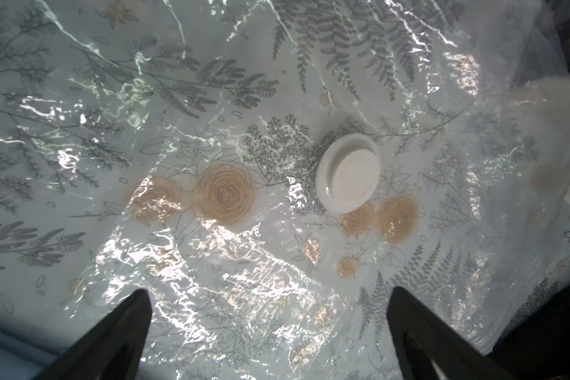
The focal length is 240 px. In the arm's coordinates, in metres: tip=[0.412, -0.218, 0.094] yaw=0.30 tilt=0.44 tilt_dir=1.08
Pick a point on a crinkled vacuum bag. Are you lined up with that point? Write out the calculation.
Crinkled vacuum bag: pixel (140, 88)
Going straight down, the gripper lands at: (230, 223)
Gap right in the image ≈ -0.048 m
Gap up in the image ≈ 0.082 m
Image right, in the arm's axes = (cos(yaw), sin(yaw)) = (cos(0.30), sin(0.30)) = (0.955, 0.296)
Image up, in the arm's axes = (-sin(yaw), cos(yaw)) = (-0.296, 0.955)
Move = gap right · image right + gap up · image up = -0.048 · (0.955, 0.296) + 0.082 · (-0.296, 0.955) = (-0.070, 0.064) m
Target = tip + move = (0.412, -0.218) + (-0.070, 0.064) = (0.342, -0.154) m
Length of the move = √((-0.070)² + 0.064²) = 0.095 m
Lined up (within 0.02 m)? 0.095 ≥ 0.02, so no
